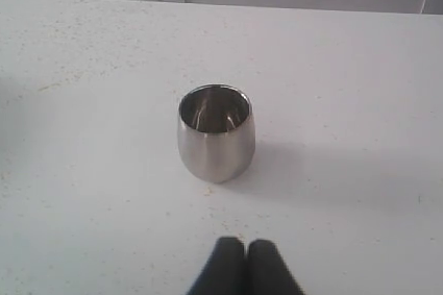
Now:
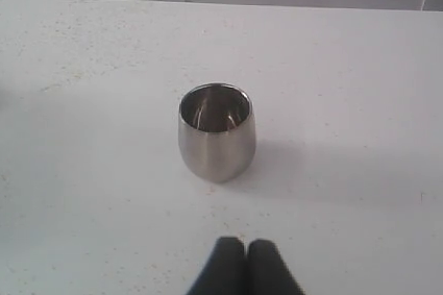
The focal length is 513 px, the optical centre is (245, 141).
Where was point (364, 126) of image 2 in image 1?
[363, 129]
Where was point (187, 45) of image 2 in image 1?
[186, 45]
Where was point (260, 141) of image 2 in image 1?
[258, 142]
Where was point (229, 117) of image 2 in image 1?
[229, 118]
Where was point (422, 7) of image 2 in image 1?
[422, 11]
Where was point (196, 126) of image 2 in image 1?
[195, 127]
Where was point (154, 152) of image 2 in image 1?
[153, 153]
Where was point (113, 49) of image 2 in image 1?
[112, 49]
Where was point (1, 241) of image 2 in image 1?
out of view
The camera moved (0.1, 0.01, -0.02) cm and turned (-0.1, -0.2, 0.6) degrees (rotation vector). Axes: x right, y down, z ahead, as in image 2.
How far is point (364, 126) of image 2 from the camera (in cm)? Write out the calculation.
In image 1: (363, 129)
Lens distortion: small
With the camera's turn undone = (363, 129) rotated by (0.1, 0.2, -0.6) degrees = (365, 127)
Disparity in x = 365 - 364 = 1 px, too small to triangulate
Estimated depth ≈ 55.0 cm
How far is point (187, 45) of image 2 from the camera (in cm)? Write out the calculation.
In image 1: (186, 45)
Lens distortion: small
With the camera's turn undone = (186, 45) rotated by (0.1, 0.2, -0.6) degrees = (187, 45)
Disparity in x = 187 - 187 = 0 px, too small to triangulate
Estimated depth ≈ 65.9 cm
